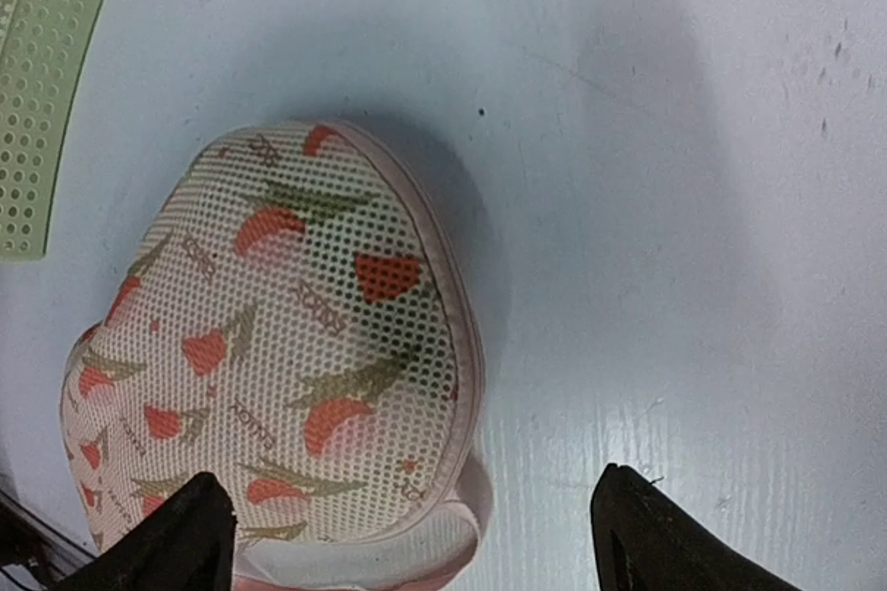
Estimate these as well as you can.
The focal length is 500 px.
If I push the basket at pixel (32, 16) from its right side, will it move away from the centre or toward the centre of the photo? Away from the centre.
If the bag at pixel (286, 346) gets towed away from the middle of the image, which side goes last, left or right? Right.
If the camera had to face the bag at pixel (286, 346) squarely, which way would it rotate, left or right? Left.
